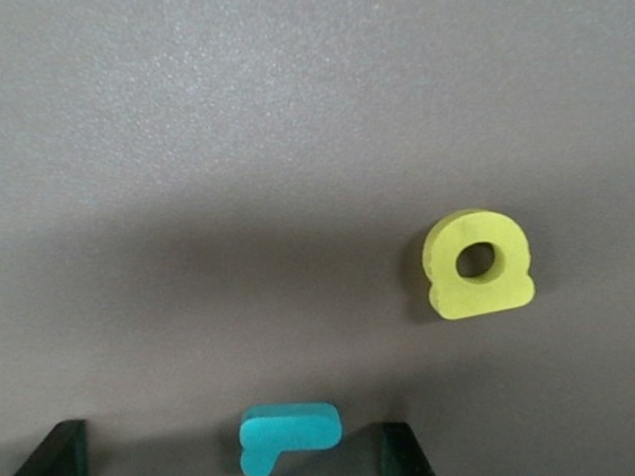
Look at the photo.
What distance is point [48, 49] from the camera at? 128 mm
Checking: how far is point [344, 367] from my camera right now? 145 mm
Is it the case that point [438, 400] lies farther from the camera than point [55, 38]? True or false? true
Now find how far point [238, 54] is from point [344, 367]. 83 mm
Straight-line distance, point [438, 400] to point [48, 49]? 131 mm
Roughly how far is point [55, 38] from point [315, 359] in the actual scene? 102 mm
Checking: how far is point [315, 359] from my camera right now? 144 mm
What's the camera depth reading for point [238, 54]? 132 mm
